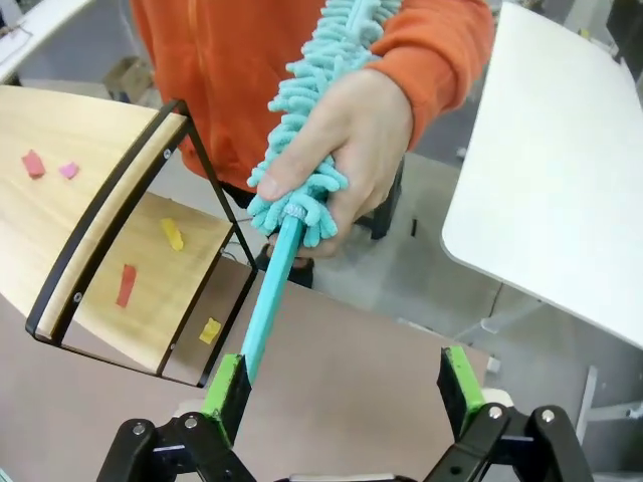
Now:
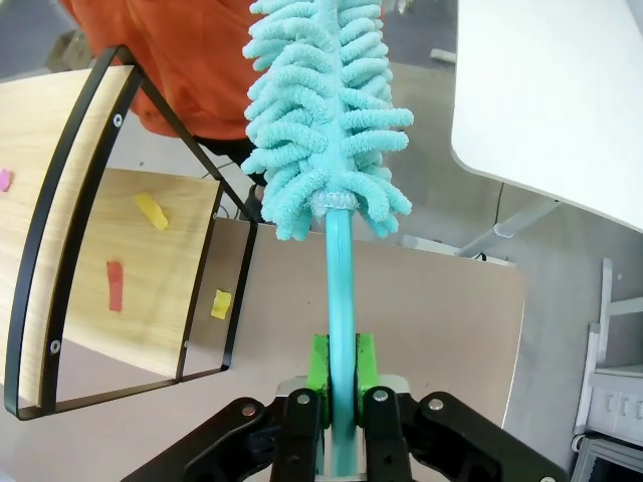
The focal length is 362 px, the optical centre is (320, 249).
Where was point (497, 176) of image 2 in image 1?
[478, 267]
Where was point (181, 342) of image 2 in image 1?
[168, 344]
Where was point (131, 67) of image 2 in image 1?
[184, 118]
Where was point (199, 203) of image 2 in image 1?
[212, 237]
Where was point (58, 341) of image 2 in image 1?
[81, 294]
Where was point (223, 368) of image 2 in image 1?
[198, 385]
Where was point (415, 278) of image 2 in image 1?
[385, 344]
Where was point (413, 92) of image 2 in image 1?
[433, 186]
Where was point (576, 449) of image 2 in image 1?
out of view
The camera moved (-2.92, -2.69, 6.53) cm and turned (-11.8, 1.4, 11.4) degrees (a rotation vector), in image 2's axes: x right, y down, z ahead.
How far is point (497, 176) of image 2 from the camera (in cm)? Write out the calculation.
Same point in image 1: (478, 267)
Lens distortion: too large to triangulate
Estimated depth ≈ 50.8 cm
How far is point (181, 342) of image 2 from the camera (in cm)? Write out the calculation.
Same point in image 1: (168, 344)
Lens distortion: too large to triangulate
Estimated depth ≈ 31.5 cm
